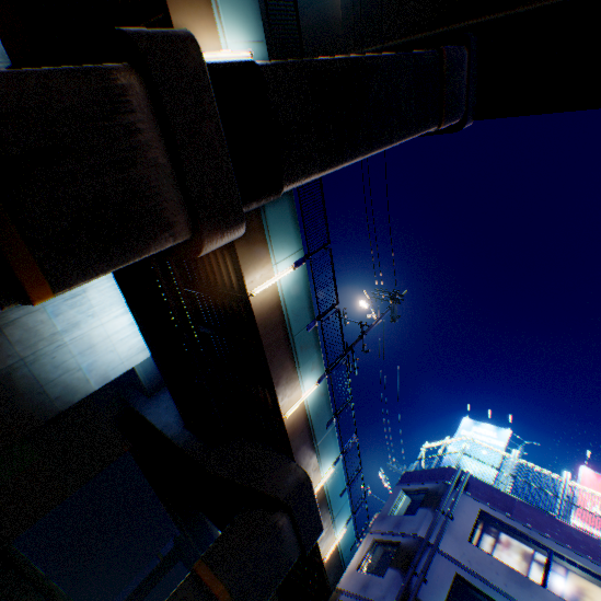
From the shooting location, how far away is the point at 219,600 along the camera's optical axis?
11.1 m

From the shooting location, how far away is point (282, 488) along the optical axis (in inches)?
511

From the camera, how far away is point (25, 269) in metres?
5.57

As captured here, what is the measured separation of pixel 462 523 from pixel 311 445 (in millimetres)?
7785

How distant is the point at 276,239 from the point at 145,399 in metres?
12.9

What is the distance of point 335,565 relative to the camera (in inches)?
750

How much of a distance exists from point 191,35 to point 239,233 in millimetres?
3988

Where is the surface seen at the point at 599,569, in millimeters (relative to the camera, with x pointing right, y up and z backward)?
(11395, -10245, -13291)

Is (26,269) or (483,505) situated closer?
(26,269)

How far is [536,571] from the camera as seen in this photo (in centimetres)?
1409

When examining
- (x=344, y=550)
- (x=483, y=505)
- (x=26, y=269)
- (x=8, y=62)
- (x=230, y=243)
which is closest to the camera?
(x=26, y=269)

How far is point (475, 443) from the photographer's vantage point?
20.2 metres

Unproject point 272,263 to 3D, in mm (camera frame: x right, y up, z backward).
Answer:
(-852, 1137, -10604)

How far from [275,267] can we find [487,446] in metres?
15.8

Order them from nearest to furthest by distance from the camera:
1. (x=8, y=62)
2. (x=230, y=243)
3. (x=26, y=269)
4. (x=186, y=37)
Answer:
1. (x=26, y=269)
2. (x=186, y=37)
3. (x=230, y=243)
4. (x=8, y=62)

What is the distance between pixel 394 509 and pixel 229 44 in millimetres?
21149

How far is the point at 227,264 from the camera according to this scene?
10.6 meters

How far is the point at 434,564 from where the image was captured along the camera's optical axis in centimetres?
1444

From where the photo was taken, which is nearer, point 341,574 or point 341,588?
point 341,588

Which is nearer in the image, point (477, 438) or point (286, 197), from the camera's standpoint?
point (286, 197)

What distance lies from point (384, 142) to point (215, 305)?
8508 mm

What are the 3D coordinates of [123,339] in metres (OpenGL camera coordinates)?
(-8.33, -1.83, -16.77)

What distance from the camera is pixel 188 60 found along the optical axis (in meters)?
6.61
